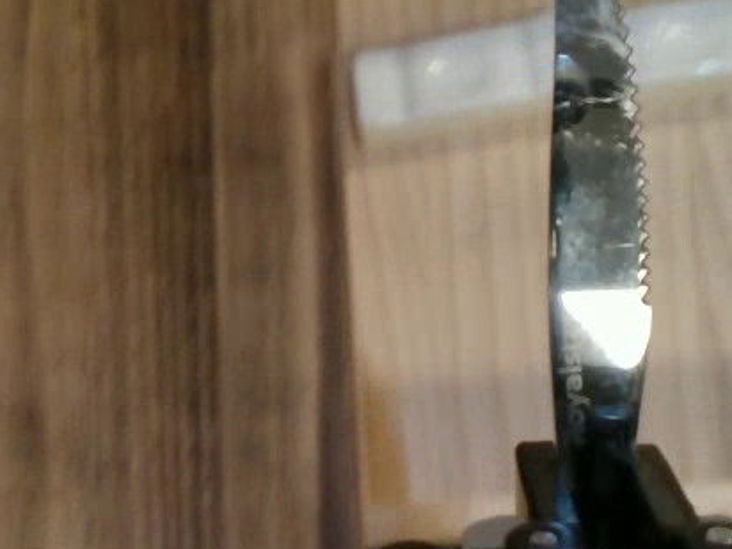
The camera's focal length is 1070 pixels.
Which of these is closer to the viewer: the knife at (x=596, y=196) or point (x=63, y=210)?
The knife at (x=596, y=196)
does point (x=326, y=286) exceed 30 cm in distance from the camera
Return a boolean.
True
